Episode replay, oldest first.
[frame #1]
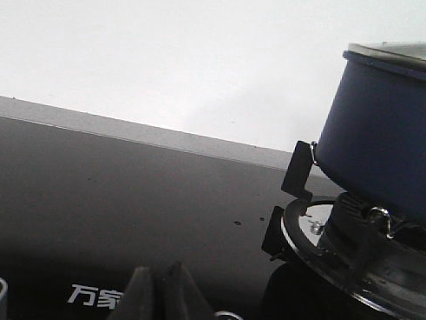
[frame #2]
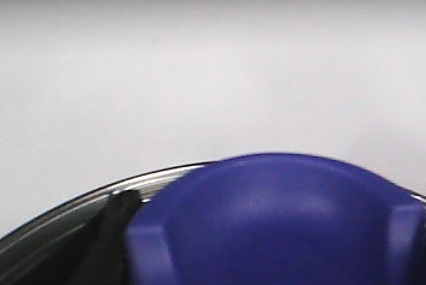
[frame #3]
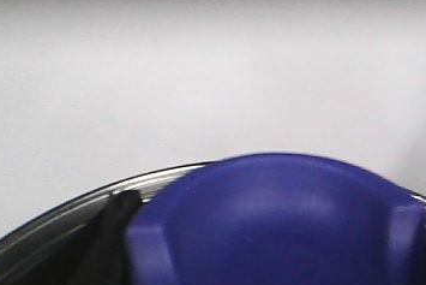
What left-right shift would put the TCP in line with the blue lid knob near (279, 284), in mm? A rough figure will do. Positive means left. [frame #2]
2

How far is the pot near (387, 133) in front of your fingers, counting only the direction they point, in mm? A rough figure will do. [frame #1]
152

